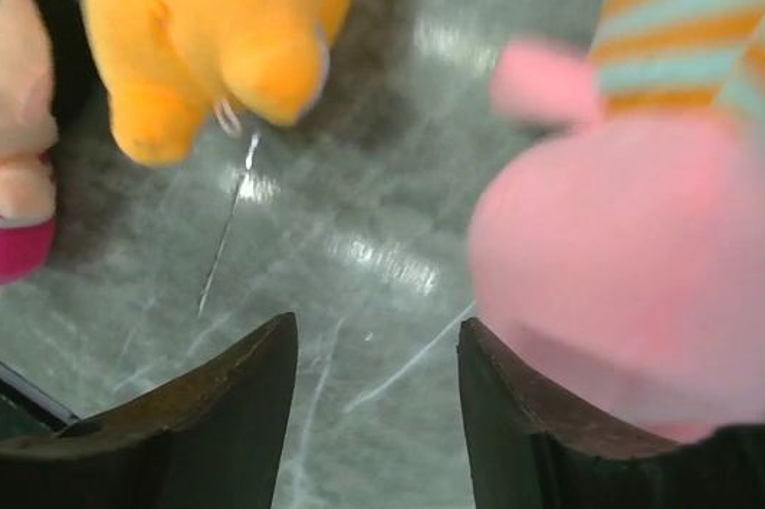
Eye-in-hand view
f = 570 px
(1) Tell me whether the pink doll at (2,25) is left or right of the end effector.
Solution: Left
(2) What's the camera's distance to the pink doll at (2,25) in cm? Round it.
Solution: 23 cm
